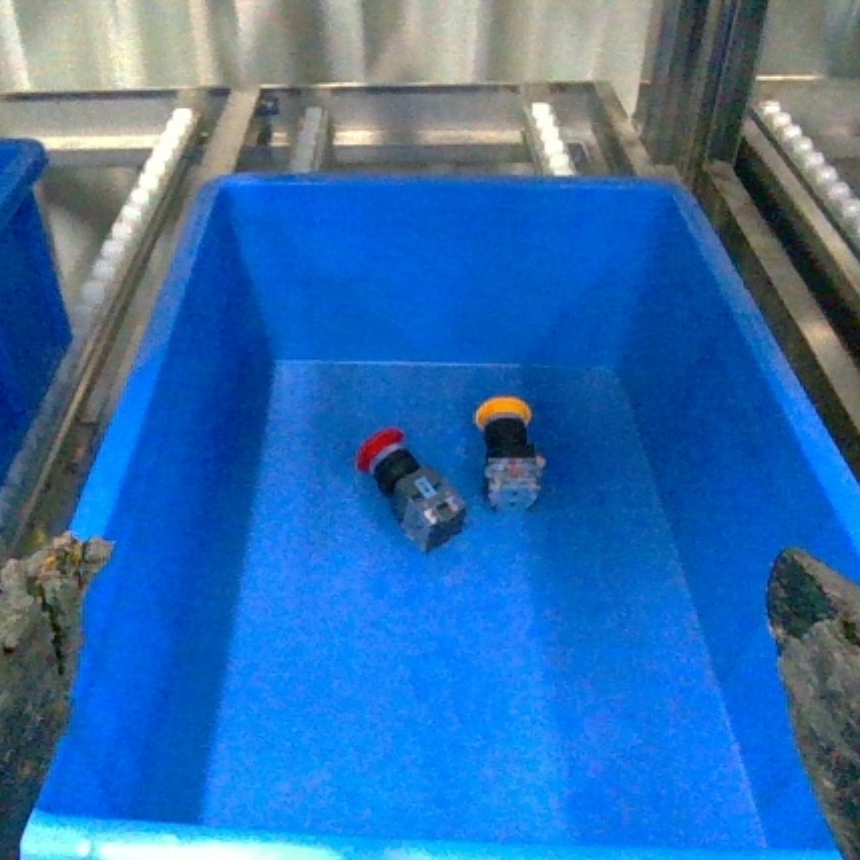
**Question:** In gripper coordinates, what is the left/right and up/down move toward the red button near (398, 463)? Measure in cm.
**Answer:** Aligning the claw with the red button near (398, 463) in the gripper's frame takes 2 centimetres to the right and 25 centimetres down.

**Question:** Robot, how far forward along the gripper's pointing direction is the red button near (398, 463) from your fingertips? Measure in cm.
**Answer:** To be level with the red button near (398, 463), the gripper must still advance 37 centimetres.

